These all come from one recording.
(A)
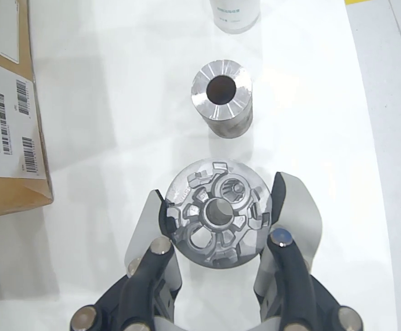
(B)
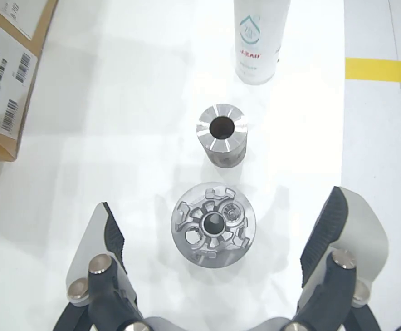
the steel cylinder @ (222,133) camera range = 17.1 centimetres
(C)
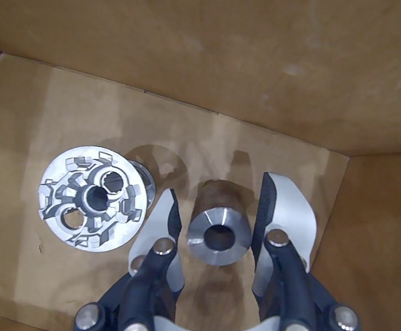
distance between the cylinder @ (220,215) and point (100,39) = 9.8 centimetres
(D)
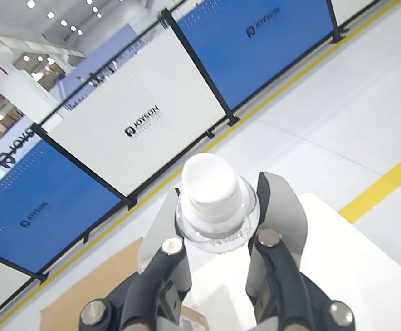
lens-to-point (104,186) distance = 247.3 centimetres
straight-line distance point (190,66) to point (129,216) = 166.5 centimetres
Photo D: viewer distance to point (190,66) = 223.6 centimetres
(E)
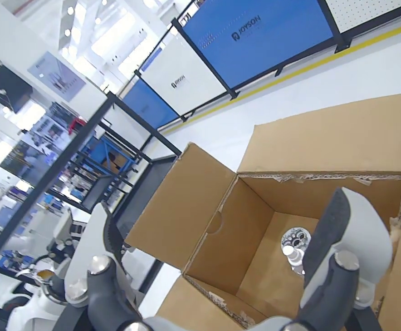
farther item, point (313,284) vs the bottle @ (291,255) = the bottle @ (291,255)
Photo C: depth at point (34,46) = 14.1 centimetres
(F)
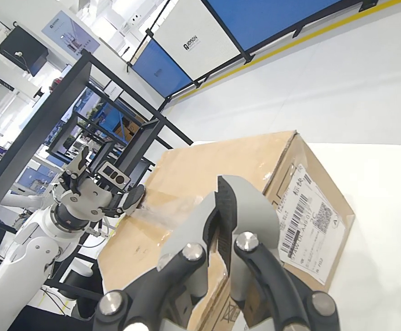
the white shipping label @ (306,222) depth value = 20.2 centimetres
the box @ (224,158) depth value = 25.5 centimetres
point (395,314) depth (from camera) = 17.2 centimetres
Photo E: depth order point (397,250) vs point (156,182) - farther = point (156,182)
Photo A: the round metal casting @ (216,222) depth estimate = 10.6 centimetres
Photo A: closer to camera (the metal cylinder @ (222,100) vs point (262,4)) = the metal cylinder @ (222,100)
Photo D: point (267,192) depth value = 10.5 centimetres
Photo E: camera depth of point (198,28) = 261.7 centimetres
